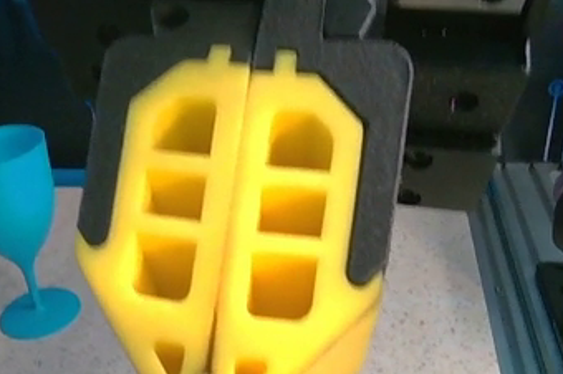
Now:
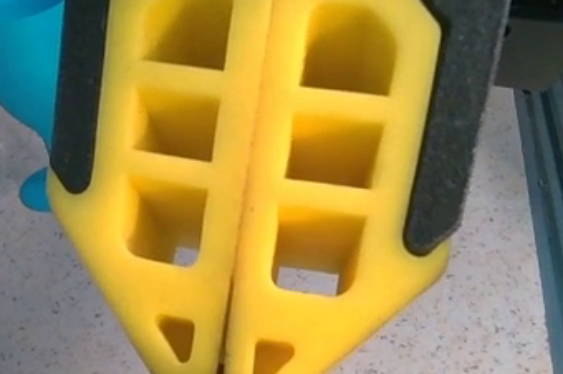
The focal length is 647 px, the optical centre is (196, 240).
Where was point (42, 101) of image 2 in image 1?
[22, 235]
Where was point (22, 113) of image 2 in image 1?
[1, 247]
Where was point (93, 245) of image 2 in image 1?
moved
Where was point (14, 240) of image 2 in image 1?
out of view
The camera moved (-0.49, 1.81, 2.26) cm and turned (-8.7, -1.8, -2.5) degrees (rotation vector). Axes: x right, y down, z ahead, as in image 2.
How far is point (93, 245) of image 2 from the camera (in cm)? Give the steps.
Match in image 1: it moved, so can't triangulate
Depth by eye ≈ 8.3 cm
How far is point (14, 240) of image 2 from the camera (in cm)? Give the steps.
Match in image 1: out of view, so can't triangulate
Depth by eye ≈ 52.2 cm
